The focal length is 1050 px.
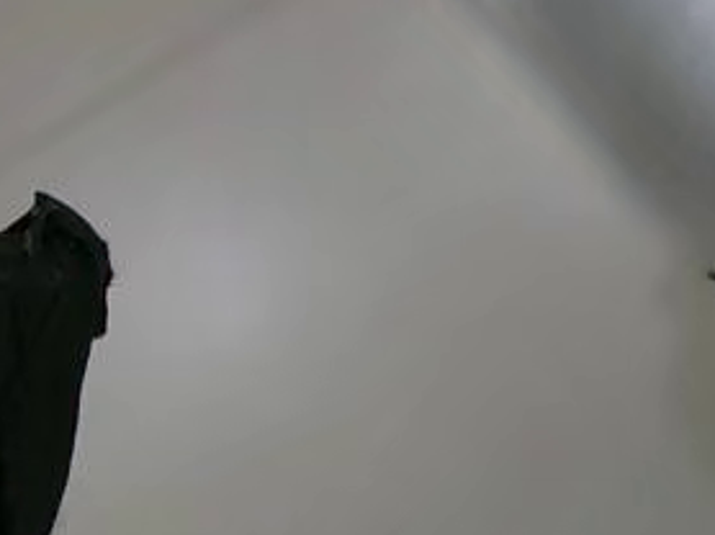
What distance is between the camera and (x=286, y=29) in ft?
1.555

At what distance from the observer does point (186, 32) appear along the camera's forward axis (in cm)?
49.7

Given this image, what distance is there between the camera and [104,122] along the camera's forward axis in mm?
511

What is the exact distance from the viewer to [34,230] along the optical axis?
3.71 inches

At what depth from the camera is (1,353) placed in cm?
8.1

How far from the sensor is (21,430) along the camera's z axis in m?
0.084
